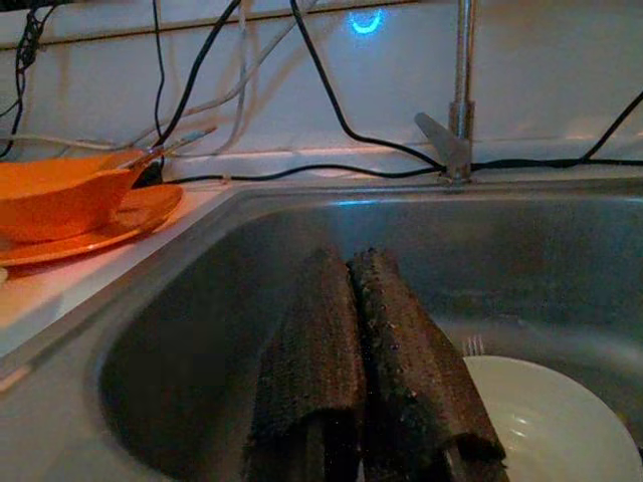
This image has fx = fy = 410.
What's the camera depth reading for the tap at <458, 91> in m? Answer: That's 0.437 meters.
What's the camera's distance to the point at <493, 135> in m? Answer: 0.499 meters or so.
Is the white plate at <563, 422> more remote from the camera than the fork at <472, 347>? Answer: No
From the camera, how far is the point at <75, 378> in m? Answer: Roughly 0.192 meters.
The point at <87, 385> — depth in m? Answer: Approximately 0.189 meters.
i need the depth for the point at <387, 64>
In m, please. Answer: Close to 0.481 meters.
